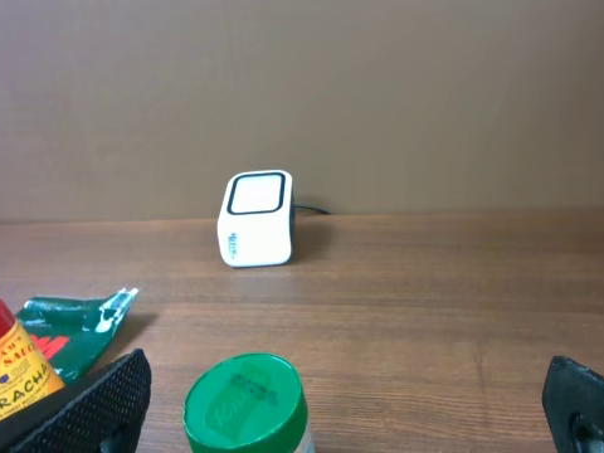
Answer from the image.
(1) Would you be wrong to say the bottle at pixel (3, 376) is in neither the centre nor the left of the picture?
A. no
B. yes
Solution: B
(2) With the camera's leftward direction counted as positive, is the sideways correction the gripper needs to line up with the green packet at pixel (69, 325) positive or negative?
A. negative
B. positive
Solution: B
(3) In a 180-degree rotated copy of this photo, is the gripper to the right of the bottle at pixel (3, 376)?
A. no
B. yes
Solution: A
